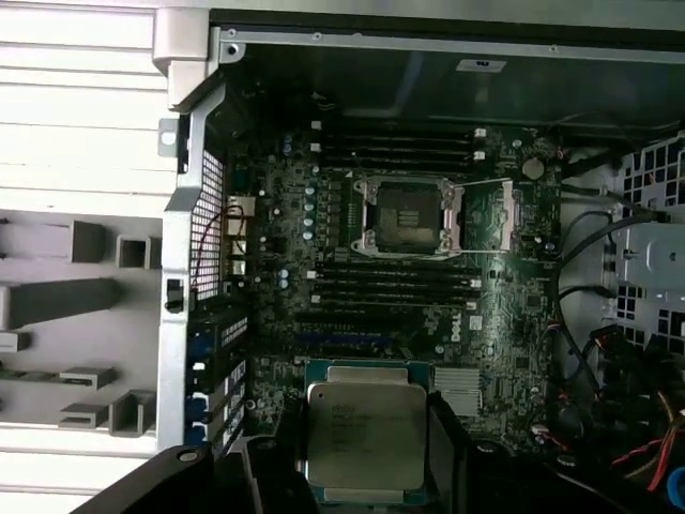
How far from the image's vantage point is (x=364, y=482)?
15.1 cm

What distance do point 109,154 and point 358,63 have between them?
278 millimetres

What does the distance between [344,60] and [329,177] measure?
13.6 centimetres

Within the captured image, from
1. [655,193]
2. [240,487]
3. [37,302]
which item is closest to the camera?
[240,487]

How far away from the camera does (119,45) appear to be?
1.358 feet

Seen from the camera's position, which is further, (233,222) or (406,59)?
(233,222)

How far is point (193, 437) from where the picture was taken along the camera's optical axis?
0.27 m

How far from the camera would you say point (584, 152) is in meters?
0.41

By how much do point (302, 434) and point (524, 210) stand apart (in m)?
0.33

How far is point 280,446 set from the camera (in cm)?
11.6

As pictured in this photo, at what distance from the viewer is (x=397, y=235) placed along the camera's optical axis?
0.39m

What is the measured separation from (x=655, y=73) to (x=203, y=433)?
0.37m

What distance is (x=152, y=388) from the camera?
1.350ft

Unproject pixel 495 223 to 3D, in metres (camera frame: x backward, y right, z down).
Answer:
(-0.395, 0.144, -0.039)

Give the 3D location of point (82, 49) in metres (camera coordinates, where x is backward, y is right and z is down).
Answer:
(-0.415, -0.255, -0.213)

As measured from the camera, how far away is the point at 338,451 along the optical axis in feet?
0.50

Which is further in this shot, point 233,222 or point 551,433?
point 551,433

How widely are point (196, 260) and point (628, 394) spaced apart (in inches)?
13.41

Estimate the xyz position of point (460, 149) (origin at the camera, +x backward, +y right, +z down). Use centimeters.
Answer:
(-39.1, 11.1, -10.7)

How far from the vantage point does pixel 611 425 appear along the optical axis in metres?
0.35

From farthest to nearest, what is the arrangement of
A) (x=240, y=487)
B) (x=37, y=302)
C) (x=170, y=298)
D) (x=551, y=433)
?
(x=551, y=433) > (x=37, y=302) > (x=170, y=298) > (x=240, y=487)

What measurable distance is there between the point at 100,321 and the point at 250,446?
364 mm

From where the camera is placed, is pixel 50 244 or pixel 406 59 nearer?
pixel 406 59
